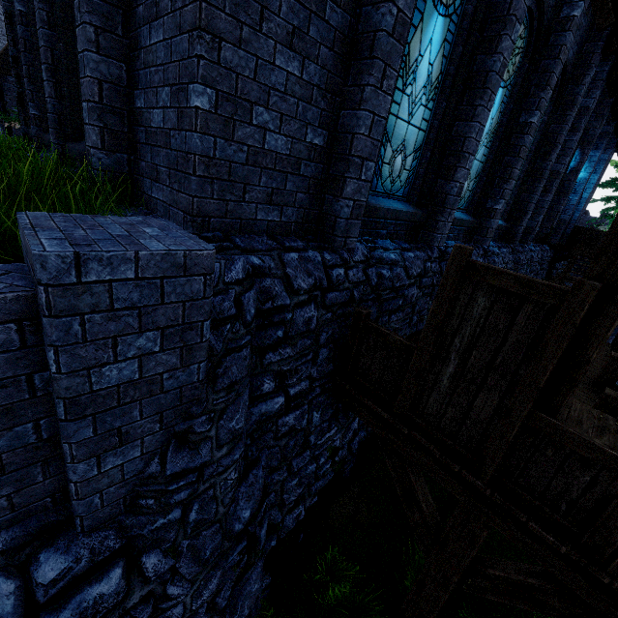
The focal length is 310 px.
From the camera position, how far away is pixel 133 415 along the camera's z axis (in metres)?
2.29

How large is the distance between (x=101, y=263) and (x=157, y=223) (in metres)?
0.95

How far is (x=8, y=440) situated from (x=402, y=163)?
580cm

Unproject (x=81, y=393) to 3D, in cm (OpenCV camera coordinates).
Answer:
(-144, 53, 197)

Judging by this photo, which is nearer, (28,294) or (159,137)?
(28,294)

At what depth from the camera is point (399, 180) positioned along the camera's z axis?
5.34 metres

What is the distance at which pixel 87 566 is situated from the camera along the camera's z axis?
2368mm

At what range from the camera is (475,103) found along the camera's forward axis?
5317 millimetres

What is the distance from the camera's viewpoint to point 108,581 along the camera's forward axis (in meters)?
2.41

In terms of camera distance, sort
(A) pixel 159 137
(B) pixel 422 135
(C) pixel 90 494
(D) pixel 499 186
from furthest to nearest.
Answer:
(D) pixel 499 186
(B) pixel 422 135
(A) pixel 159 137
(C) pixel 90 494

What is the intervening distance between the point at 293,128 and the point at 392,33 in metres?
1.43

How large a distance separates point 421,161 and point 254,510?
591 cm

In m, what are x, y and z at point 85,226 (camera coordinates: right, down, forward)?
(-1.52, -0.56, 2.11)

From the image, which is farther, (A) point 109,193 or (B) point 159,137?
(A) point 109,193

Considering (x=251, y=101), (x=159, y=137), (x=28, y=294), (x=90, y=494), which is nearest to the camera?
(x=28, y=294)

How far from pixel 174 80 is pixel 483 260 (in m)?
8.28

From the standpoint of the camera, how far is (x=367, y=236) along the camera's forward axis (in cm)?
525

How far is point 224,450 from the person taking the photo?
117 inches

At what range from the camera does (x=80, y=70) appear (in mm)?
3659

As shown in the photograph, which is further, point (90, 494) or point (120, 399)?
point (90, 494)

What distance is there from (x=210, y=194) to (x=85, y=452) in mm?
2425

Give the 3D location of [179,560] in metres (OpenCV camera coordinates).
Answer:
(-1.17, 2.28, 2.81)

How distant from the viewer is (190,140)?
2.90 metres
